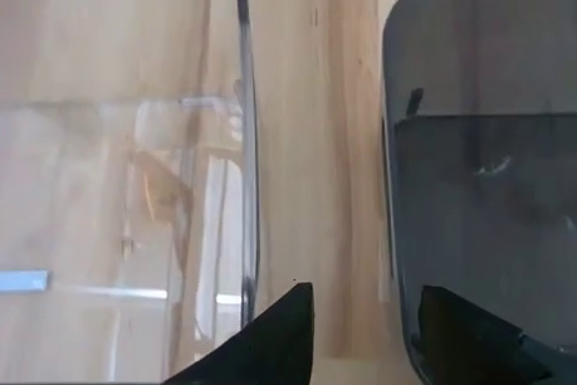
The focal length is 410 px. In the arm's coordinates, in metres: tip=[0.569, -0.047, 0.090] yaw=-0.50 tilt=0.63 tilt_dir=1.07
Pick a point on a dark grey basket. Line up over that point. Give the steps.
Dark grey basket: pixel (548, 225)
Where the gripper would land: (356, 316)
Gap right in the picture ≈ 0.095 m
Gap up in the picture ≈ 0.043 m
Picture right, in the arm's axes = (cos(yaw), sin(yaw)) = (cos(-0.50), sin(-0.50)) = (0.878, -0.479)
Picture up, in the arm's axes = (-sin(yaw), cos(yaw)) = (0.479, 0.878)
Move = gap right × picture right + gap up × picture up = 0.095 × (0.878, -0.479) + 0.043 × (0.479, 0.878) = (0.104, -0.008) m
Goal = tip + move = (0.569, -0.047) + (0.104, -0.008) = (0.673, -0.055) m
Distance to move = √(0.104² + (-0.008)²) = 0.104 m
Lined up to begin with (within 0.02 m)? 0.104 ≥ 0.02, so no
